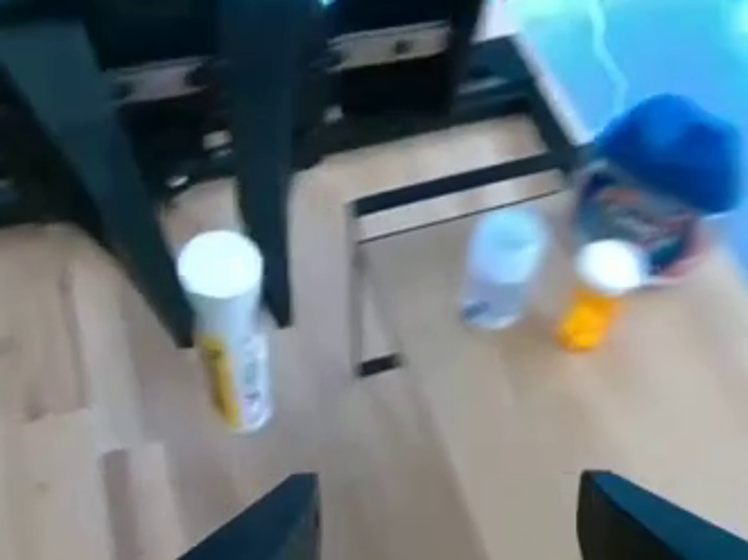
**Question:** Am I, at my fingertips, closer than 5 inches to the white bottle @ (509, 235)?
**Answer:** no

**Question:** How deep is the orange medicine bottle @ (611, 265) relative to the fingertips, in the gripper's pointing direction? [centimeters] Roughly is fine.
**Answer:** 23 centimeters

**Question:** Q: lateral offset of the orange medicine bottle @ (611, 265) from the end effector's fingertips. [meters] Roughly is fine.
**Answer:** right by 0.09 meters

